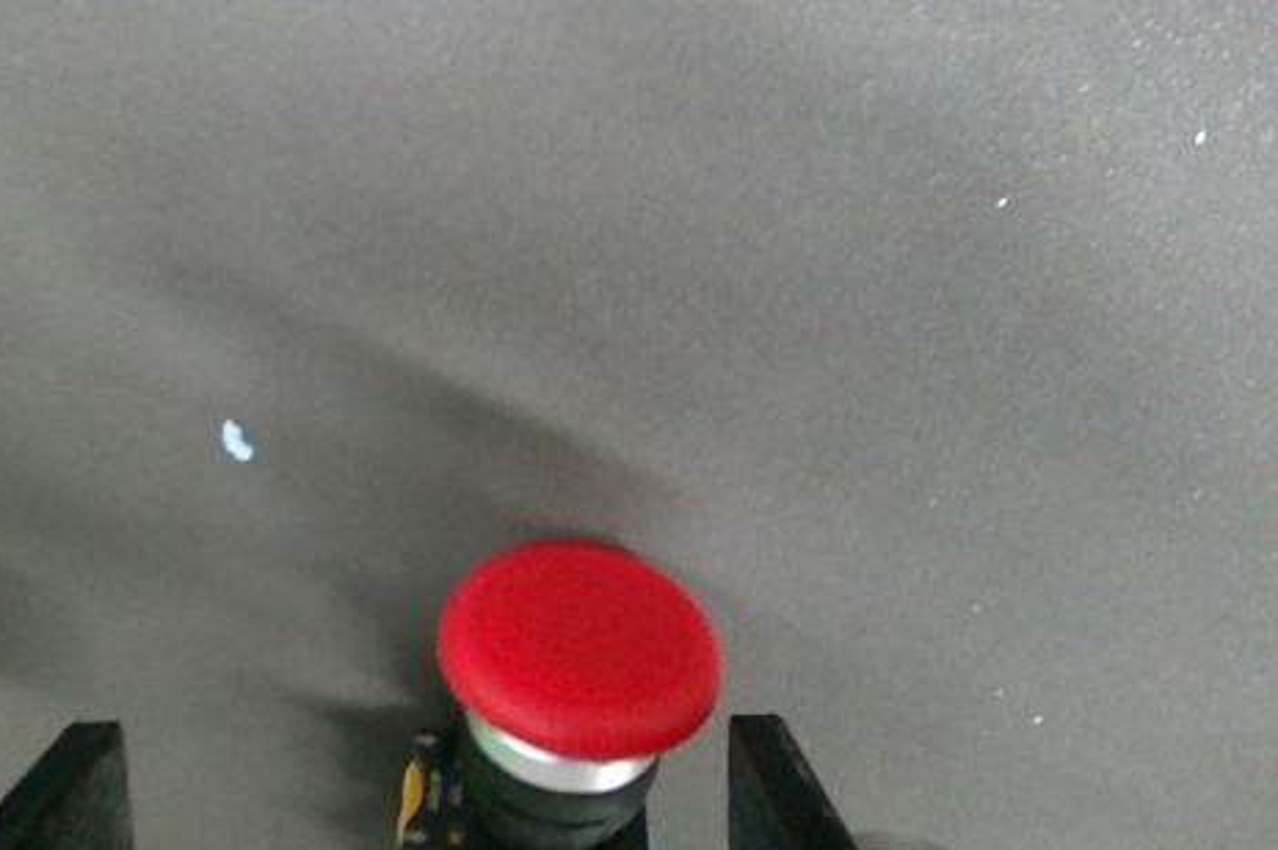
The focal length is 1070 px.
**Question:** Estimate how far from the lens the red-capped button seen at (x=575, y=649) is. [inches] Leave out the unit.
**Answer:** 5.4

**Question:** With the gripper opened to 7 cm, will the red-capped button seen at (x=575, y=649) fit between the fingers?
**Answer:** Yes.

